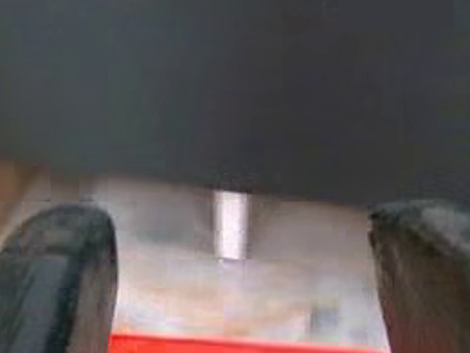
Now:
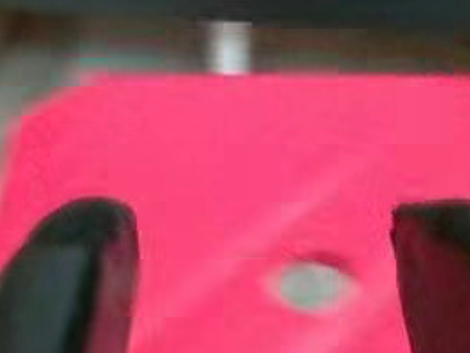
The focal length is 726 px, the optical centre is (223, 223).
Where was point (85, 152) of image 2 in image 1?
out of view
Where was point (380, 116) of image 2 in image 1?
out of view
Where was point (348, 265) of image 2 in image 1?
out of view
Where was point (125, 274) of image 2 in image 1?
on the gripper
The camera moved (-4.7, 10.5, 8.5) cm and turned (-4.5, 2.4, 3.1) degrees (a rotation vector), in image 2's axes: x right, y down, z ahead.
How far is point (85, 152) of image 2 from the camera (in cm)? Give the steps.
Same point in image 1: out of view, so can't triangulate
Depth by eye: about 30.9 cm
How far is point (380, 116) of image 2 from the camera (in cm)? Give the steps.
Same point in image 1: out of view, so can't triangulate
Depth by eye: about 32.3 cm
